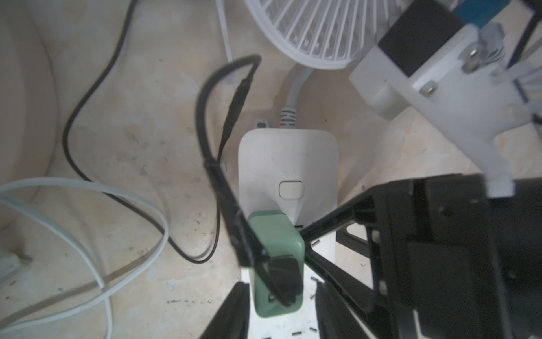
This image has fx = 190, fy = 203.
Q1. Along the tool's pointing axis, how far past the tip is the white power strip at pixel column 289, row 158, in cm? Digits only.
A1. 5

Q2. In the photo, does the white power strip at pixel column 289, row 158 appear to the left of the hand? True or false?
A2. false

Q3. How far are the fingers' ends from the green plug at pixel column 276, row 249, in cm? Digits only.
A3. 2

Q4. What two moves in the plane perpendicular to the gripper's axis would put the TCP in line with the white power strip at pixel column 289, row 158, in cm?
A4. right: 1, then up: 4

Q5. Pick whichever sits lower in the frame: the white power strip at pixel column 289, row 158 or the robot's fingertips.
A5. the robot's fingertips

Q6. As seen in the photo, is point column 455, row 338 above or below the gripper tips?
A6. below

